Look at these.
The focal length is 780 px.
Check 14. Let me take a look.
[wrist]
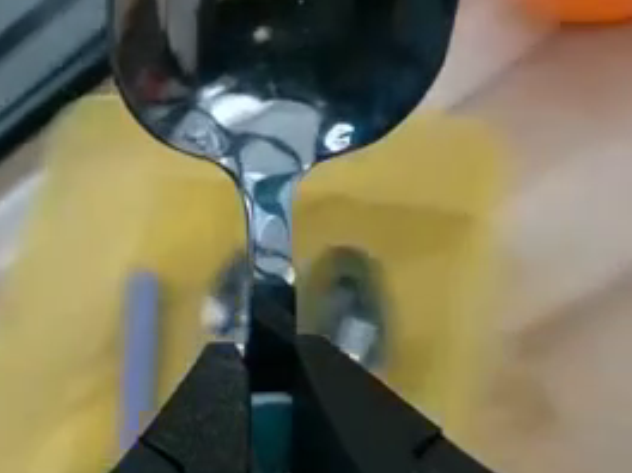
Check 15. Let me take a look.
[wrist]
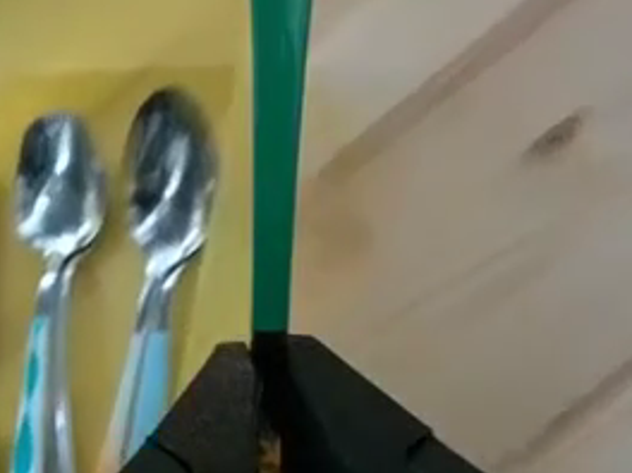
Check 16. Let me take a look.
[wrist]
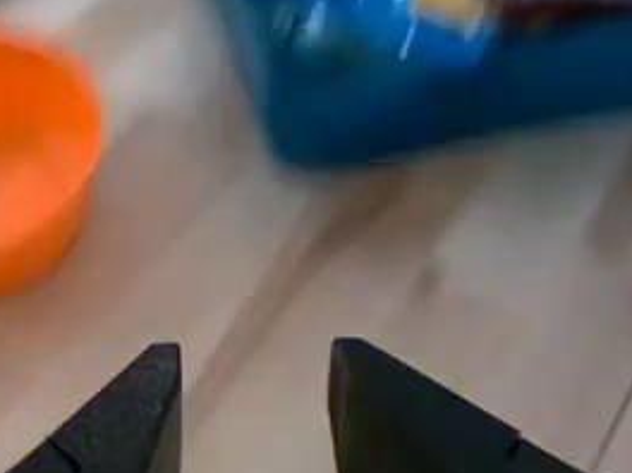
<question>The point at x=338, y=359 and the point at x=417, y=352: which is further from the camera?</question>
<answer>The point at x=417, y=352</answer>
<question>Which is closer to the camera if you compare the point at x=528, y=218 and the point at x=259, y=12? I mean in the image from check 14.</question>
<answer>The point at x=259, y=12</answer>
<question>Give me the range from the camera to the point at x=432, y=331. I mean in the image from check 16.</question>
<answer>310 millimeters</answer>
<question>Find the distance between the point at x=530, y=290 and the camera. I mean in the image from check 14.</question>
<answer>305 millimeters</answer>
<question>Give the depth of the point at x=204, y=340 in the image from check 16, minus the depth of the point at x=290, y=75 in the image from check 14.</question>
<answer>188 millimeters</answer>
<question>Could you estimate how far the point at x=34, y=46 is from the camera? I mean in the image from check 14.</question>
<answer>1670 millimeters</answer>
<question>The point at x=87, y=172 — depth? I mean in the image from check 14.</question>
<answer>383 millimeters</answer>
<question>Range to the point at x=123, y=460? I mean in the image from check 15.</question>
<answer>276 millimeters</answer>
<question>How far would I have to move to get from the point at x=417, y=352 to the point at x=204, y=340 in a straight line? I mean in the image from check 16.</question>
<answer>81 millimeters</answer>
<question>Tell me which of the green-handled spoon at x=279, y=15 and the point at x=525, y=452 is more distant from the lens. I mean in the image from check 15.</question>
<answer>The point at x=525, y=452</answer>
